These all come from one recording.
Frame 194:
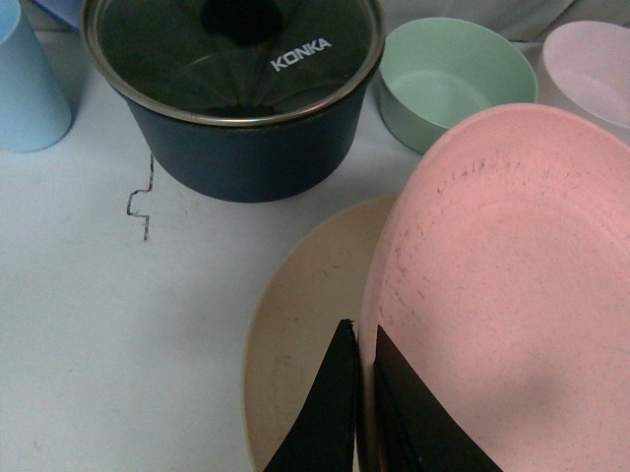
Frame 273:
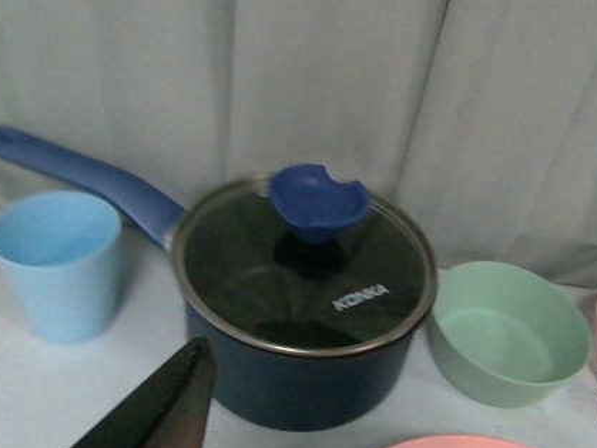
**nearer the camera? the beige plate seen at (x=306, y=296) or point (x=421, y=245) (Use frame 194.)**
point (x=421, y=245)

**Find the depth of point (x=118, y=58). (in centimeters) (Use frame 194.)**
20.5

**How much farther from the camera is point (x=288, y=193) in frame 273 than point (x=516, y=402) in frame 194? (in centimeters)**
19.9

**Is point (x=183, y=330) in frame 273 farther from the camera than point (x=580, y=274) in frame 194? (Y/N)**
Y

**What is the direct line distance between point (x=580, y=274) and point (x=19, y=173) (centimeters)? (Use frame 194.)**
33.9

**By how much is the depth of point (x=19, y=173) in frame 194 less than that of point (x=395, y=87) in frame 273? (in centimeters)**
9.1

